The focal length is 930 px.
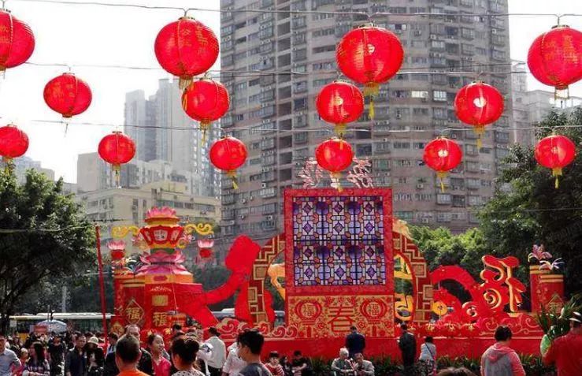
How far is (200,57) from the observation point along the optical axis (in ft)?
31.7

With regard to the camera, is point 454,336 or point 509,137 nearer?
point 454,336

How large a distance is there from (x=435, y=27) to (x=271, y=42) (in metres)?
10.0

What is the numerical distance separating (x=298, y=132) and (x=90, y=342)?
41156 mm

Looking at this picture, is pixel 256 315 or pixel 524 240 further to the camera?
pixel 524 240

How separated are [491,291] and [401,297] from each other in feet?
5.98

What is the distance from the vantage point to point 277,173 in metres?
55.1

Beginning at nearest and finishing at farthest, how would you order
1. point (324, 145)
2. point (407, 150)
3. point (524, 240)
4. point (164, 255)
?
1. point (324, 145)
2. point (164, 255)
3. point (524, 240)
4. point (407, 150)

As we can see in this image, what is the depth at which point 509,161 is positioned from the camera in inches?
1022

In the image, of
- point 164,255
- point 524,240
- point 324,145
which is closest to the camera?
point 324,145

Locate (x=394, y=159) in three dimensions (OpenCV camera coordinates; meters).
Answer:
(5.75, -1.58, 52.00)

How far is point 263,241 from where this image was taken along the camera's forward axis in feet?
183

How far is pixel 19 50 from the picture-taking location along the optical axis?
9.50 m

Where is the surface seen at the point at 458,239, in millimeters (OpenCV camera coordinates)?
(7184, 2192, 39969)

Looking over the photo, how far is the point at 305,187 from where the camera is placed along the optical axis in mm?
17203

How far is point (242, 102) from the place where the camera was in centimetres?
5725

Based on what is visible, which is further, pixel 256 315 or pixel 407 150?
pixel 407 150

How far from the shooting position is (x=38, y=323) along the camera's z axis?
4422 cm

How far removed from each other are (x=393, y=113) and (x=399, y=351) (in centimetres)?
3684

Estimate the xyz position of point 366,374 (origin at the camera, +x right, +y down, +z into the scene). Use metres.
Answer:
(1.09, 2.69, 13.49)

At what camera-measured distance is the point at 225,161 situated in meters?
14.6

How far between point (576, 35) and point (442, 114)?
1703 inches

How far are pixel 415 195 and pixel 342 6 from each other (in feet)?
38.5
